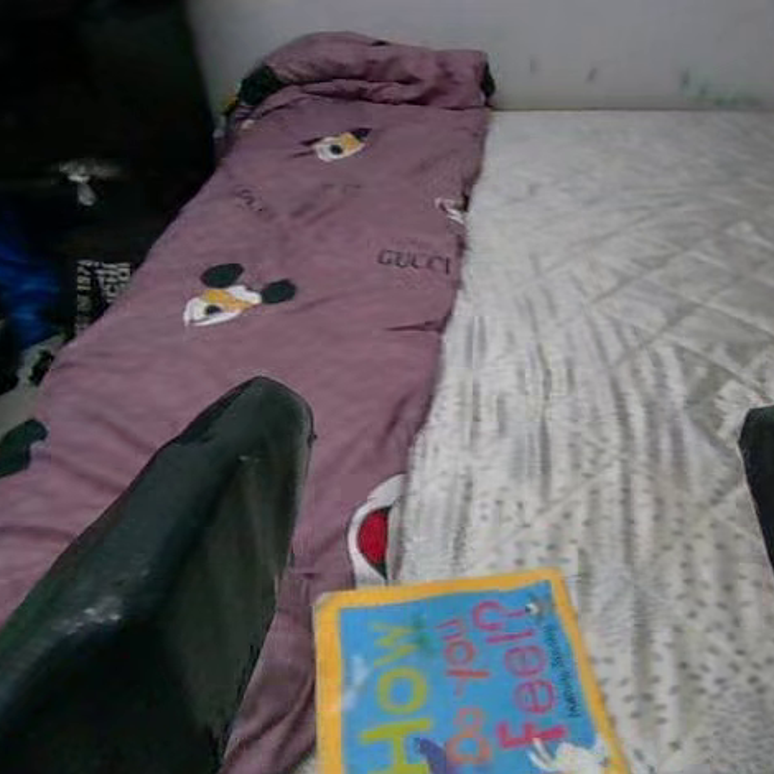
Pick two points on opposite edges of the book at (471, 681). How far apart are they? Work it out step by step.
Real size ≈ 18.7 cm
Edge pixels: (322, 683), (595, 680)
Apparent size = √((595 - 322)² + (683 - 680)²) = 273 px
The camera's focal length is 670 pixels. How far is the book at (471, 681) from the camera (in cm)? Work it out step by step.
Depth = focal length × real size / apparent size = 670 × 18.7 / 273 = 45.9 cm
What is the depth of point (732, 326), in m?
0.788
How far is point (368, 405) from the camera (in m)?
0.662
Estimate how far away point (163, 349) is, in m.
0.750
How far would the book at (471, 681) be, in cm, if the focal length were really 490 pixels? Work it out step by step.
Depth = focal length × real size / apparent size = 490 × 18.7 / 273 = 33.6 cm
